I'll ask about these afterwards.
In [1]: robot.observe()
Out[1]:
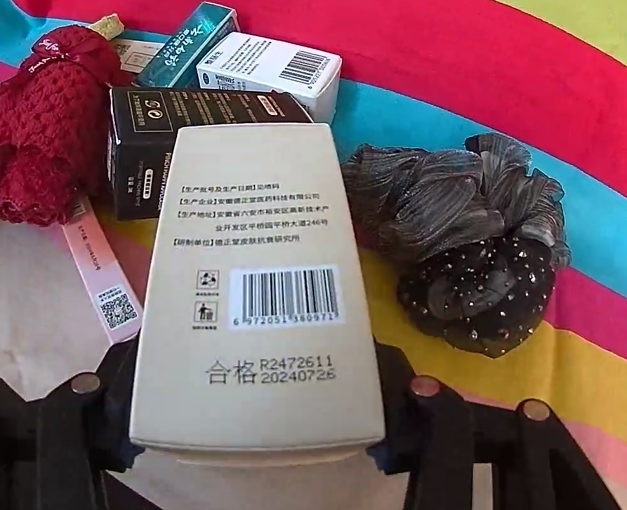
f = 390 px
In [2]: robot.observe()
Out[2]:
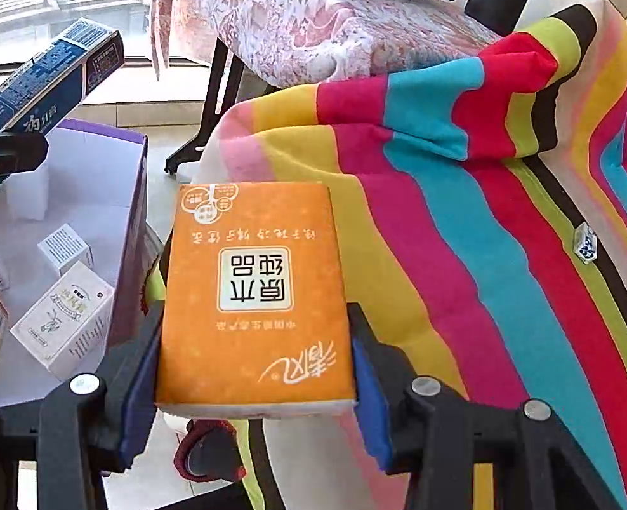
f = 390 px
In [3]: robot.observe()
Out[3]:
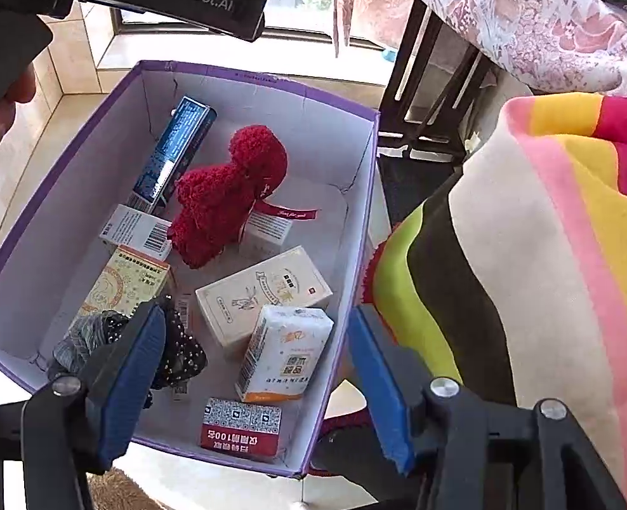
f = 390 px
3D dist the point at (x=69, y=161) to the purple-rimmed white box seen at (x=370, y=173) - 24.3 centimeters
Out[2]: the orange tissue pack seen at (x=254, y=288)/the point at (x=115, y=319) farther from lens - the point at (x=115, y=319)
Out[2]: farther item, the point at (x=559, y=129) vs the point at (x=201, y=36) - the point at (x=201, y=36)
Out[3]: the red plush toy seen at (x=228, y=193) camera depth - 31.4 centimeters
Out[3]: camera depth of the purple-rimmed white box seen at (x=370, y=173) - 30.1 centimeters
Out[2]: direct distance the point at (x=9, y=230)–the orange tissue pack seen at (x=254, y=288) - 38.8 centimeters
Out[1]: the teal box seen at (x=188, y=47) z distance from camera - 18.2 centimeters
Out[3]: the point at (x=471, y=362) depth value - 20.5 centimeters
